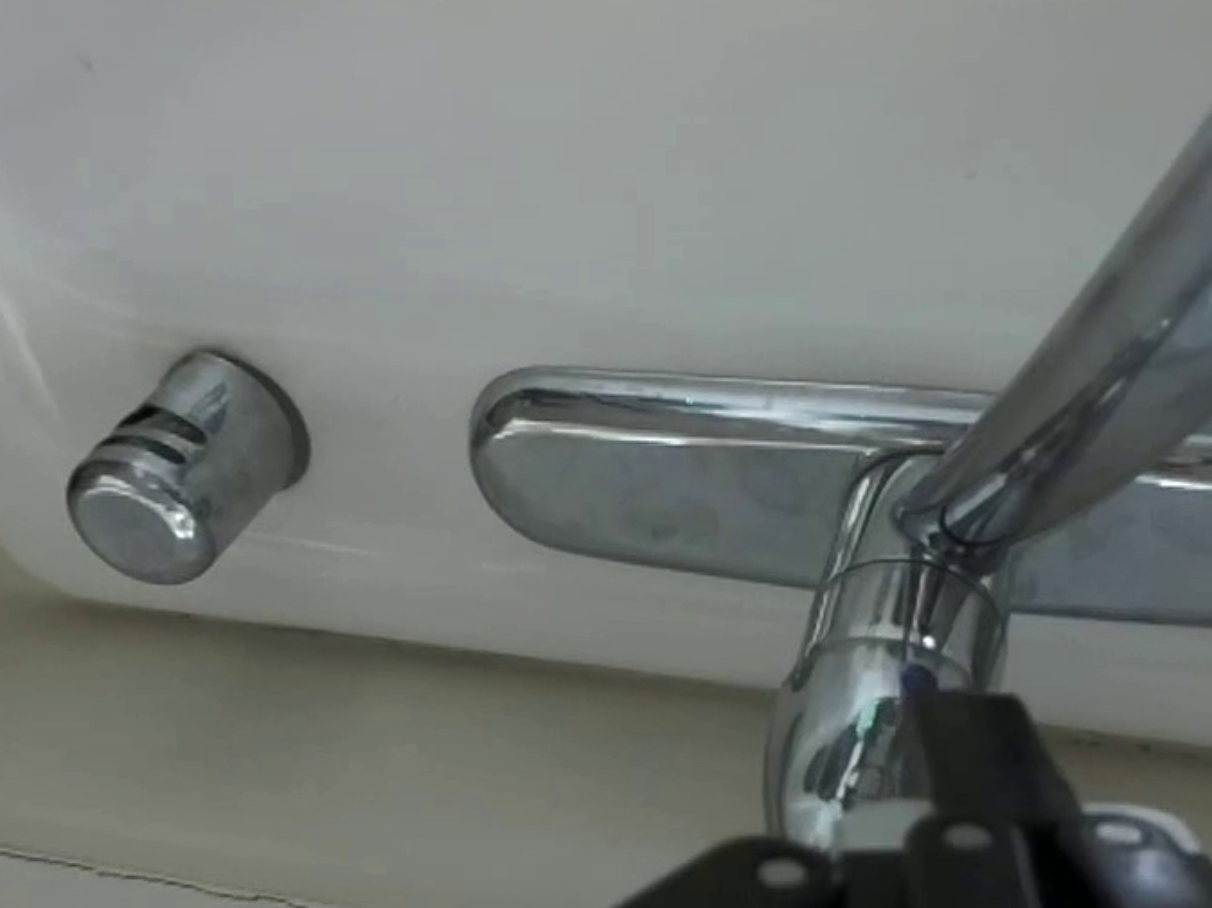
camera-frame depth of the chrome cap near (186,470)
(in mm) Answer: About 361 millimeters from the camera.
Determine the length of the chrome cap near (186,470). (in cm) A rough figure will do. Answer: It's 7 centimeters long.
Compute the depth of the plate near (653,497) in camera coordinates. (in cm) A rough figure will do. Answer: It's about 37 centimeters away.
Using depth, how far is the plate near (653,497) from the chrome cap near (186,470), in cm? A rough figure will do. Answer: Estimated: 13 centimeters.
